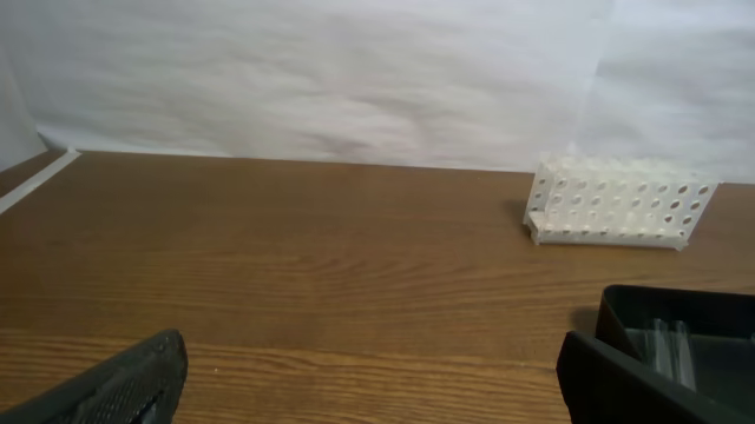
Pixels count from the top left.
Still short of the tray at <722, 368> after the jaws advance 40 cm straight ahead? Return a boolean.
False
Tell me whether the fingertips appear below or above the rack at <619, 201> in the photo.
Below
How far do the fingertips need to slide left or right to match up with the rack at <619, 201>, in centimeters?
Right: 26.6 cm
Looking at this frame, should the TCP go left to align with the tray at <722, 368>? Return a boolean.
False
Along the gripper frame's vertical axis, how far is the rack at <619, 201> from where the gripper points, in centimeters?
Down: 10.9 cm
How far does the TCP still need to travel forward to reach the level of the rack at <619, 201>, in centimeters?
34.2 cm
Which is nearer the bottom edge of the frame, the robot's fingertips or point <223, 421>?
Point <223, 421>
